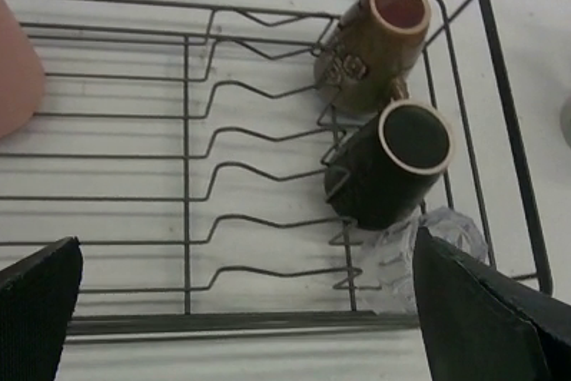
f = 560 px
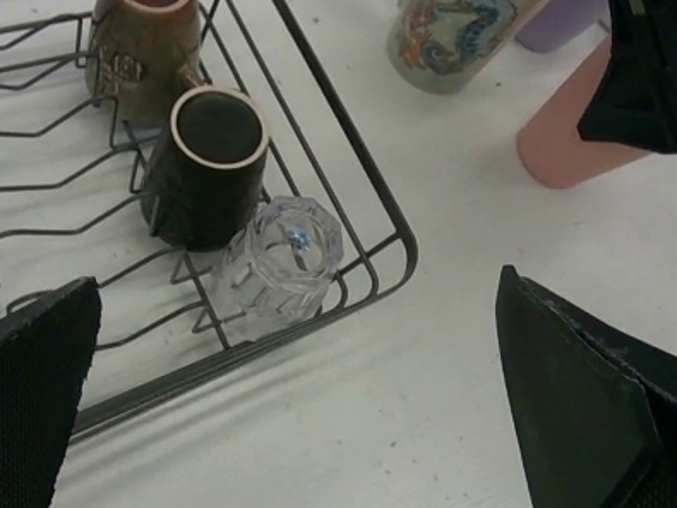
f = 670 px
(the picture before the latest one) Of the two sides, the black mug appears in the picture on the right.
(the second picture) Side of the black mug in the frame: left.
